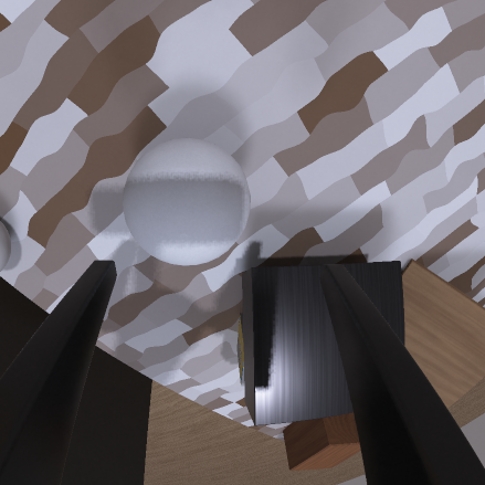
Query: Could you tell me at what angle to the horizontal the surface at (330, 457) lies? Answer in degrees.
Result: 0 degrees
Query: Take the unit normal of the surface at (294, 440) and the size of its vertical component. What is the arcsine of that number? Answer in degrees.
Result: 0 degrees
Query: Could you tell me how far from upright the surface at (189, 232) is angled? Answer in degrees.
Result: 82 degrees
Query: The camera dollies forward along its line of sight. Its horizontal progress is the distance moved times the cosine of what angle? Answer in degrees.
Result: 55 degrees
